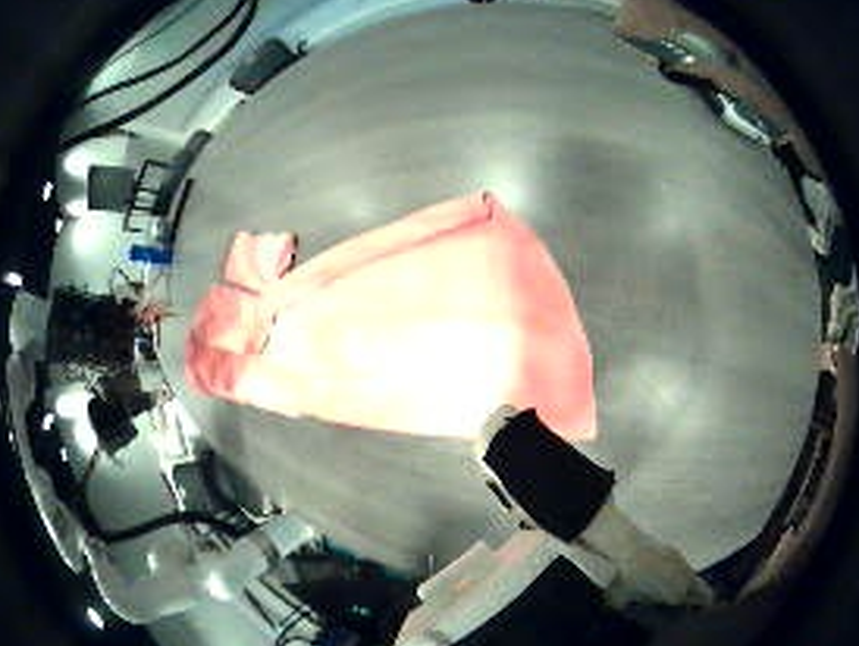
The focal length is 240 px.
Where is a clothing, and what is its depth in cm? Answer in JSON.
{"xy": [434, 318], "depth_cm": 23.0}
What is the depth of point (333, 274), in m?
0.26
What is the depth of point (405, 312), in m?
0.24
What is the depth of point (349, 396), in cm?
27.4
